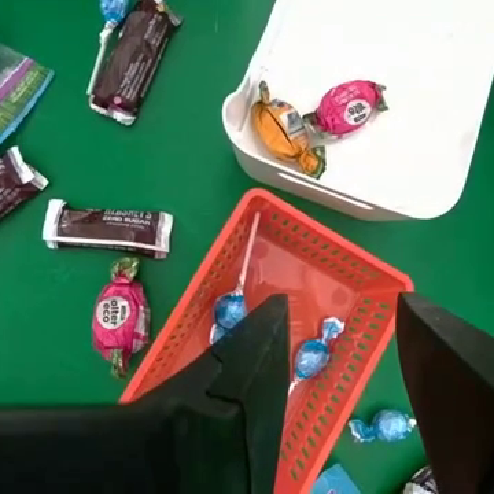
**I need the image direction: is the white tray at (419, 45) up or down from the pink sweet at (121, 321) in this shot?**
Up.

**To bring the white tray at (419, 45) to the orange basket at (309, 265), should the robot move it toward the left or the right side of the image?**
Left.

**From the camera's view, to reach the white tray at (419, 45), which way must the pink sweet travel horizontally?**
Right.

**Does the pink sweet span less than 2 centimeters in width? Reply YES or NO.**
NO.

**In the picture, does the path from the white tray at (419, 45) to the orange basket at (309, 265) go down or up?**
Down.

